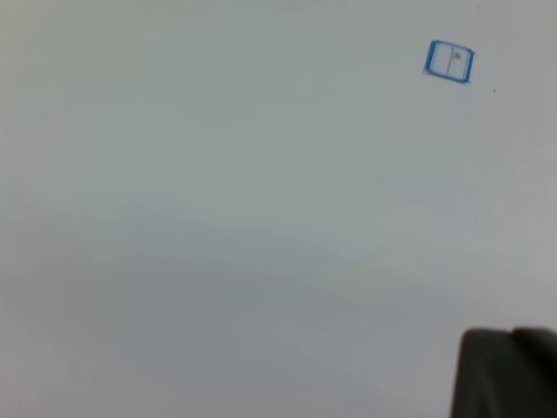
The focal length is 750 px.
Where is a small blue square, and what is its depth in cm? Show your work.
Position in the image: (449, 61)
Edges: (429, 56), (472, 67)
Size in pixels = √((472 − 429)² + (67 − 56)²) = 44 px
True size ≈ 2.6 cm
Depth = focal length × true size / size in pixels = 750 × 2.6 / 44 = 44.3 cm
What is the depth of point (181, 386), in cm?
28.1
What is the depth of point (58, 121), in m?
0.367
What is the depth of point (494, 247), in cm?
35.4
